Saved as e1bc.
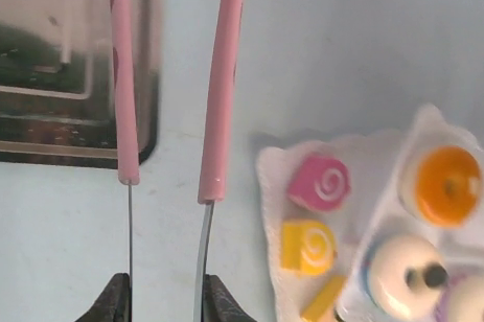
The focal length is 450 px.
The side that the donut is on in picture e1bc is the right.
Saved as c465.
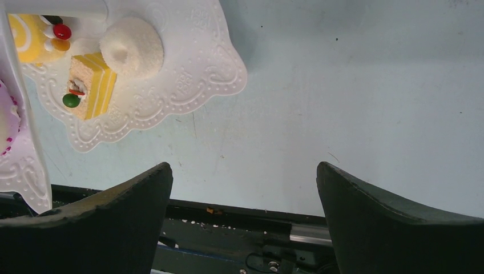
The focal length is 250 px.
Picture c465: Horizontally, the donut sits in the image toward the left.
